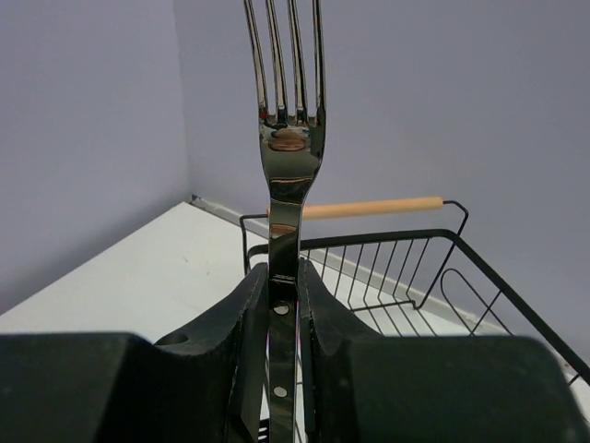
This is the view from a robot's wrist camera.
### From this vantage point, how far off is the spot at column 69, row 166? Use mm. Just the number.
540

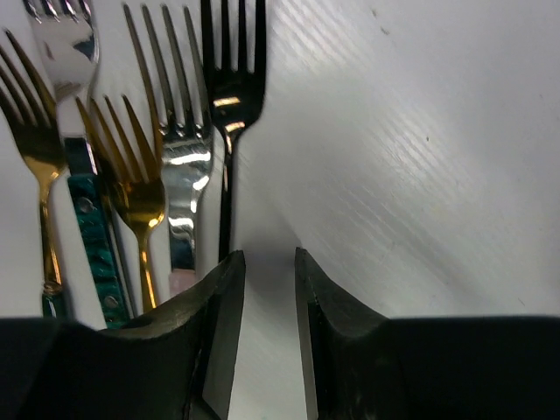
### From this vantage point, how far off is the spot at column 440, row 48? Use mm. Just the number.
121

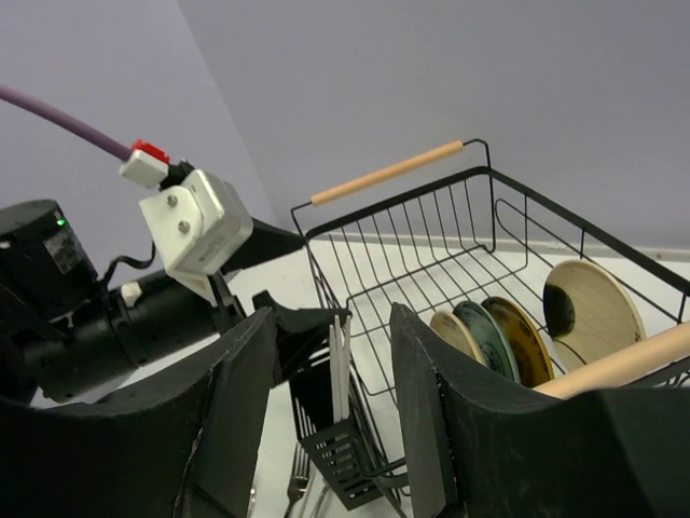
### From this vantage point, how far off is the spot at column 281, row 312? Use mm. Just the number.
272

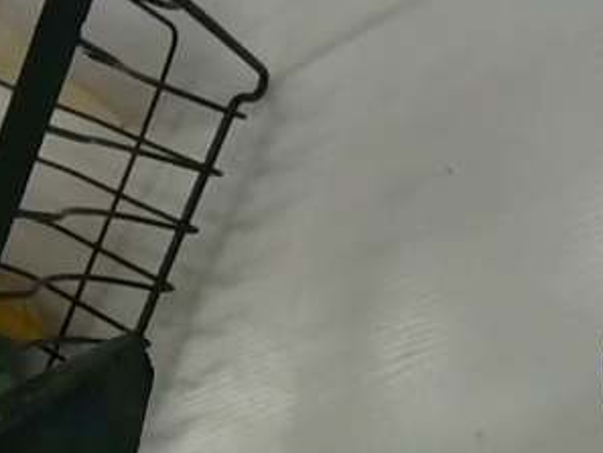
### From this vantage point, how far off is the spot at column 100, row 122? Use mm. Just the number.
371

